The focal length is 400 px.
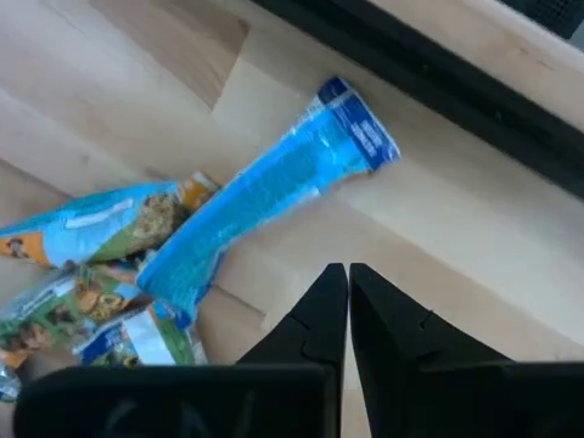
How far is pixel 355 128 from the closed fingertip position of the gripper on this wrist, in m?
0.071

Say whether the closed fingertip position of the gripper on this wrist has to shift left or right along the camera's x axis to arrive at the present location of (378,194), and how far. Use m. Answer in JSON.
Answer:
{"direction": "right", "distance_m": 0.021}

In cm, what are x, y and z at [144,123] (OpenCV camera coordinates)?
(-6.9, -4.5, 19.0)

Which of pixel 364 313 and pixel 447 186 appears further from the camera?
pixel 447 186

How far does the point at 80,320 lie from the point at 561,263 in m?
0.235

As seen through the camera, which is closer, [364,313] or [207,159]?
[364,313]

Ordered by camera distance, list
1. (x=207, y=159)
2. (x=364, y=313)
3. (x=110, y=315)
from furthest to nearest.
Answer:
1. (x=110, y=315)
2. (x=207, y=159)
3. (x=364, y=313)

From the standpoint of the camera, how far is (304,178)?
0.508ft

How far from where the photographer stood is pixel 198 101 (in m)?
0.179

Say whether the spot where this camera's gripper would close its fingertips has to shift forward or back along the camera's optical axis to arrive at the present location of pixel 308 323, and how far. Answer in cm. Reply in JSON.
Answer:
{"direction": "back", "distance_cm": 3.8}

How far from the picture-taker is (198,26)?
16.9 centimetres

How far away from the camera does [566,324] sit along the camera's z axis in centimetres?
16.6

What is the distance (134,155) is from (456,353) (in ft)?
0.584

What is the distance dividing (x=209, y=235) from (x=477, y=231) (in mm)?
112

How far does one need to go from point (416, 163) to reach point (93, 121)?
0.506ft

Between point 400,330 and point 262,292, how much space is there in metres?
0.139

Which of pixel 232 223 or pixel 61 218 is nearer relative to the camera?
pixel 232 223

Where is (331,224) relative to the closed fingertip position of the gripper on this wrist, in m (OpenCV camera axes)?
(0.001, -0.015, 0.072)

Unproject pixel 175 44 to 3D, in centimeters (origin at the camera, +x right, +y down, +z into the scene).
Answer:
(-5.0, -7.6, 17.4)

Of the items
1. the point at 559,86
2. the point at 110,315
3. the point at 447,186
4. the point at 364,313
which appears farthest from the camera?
the point at 110,315

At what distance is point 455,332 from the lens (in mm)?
67

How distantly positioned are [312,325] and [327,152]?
9.5 cm

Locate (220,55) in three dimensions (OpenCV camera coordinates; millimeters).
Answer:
(-30, -70, 170)

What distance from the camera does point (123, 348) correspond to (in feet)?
0.697

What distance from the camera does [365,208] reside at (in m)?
0.174

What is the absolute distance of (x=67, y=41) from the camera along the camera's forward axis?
7.38 inches

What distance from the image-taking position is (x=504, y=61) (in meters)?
0.133
